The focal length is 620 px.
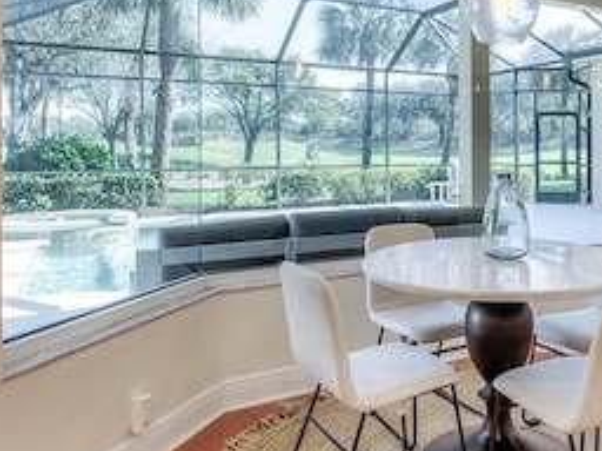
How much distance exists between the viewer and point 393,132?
375 cm

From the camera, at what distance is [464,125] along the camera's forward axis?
3.80 meters

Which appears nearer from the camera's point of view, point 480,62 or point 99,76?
point 99,76

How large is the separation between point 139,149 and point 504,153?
2.21 meters

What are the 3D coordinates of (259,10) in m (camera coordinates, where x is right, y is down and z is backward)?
(-0.20, -1.18, -3.41)

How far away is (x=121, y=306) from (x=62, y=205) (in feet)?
1.50

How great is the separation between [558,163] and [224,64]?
2992 mm

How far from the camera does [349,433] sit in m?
2.90

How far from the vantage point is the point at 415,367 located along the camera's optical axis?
85.6 inches

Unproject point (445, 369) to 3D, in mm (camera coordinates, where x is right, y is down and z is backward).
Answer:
(516, 496, -2173)

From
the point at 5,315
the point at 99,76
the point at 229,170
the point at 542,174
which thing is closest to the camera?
the point at 5,315

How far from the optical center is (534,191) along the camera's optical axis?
4.67 metres

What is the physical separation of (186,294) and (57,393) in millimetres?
746

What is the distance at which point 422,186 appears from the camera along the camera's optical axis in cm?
383

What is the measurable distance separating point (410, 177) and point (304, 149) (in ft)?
2.26

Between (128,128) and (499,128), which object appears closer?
(128,128)

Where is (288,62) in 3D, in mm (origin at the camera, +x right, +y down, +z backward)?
(-51, -928, -3513)

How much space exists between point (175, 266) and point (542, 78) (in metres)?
2.88

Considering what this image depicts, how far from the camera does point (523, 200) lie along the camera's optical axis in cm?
245

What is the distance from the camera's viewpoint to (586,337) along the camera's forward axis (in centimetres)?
248

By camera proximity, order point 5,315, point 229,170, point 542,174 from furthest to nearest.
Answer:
point 542,174 > point 229,170 > point 5,315

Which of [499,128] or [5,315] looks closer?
[5,315]

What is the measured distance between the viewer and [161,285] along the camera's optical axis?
305 centimetres
